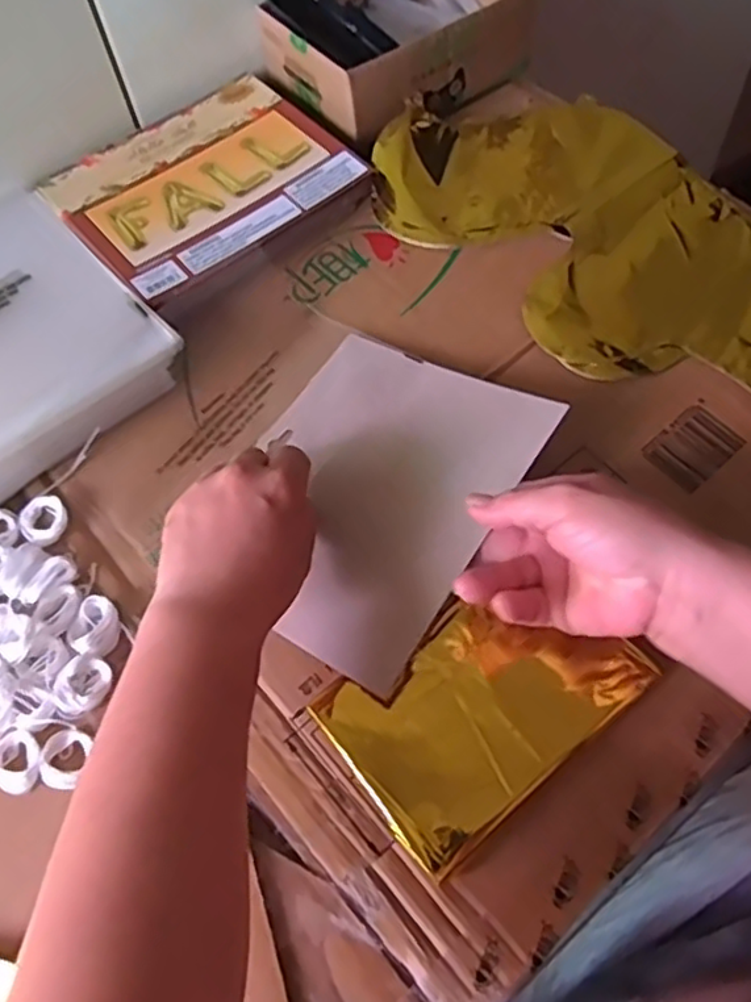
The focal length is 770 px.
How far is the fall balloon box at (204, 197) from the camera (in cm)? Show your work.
Edge pixels: (97, 258), (317, 122)
Real size ≈ 19.0 cm
Size in pixels = sqrt((317 - 97)^2 + (258 - 122)^2) = 259 px
Depth = focal length * real size / size in pixels = 770 * 19.0 / 259 = 56.5 cm
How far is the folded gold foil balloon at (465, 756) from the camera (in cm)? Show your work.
Edge pixels: (406, 851), (632, 642)
Real size ≈ 15.9 cm
Size in pixels = sqrt((632 - 406)^2 + (851 - 642)^2) = 308 px
Depth = focal length * real size / size in pixels = 770 * 15.9 / 308 = 39.8 cm
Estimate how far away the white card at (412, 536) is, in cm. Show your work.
Edge pixels: (452, 370), (283, 638)
Real size ≈ 18.5 cm
Size in pixels = sqrt((452 - 283)^2 + (638 - 370)^2) = 317 px
Depth = focal length * real size / size in pixels = 770 * 18.5 / 317 = 44.9 cm
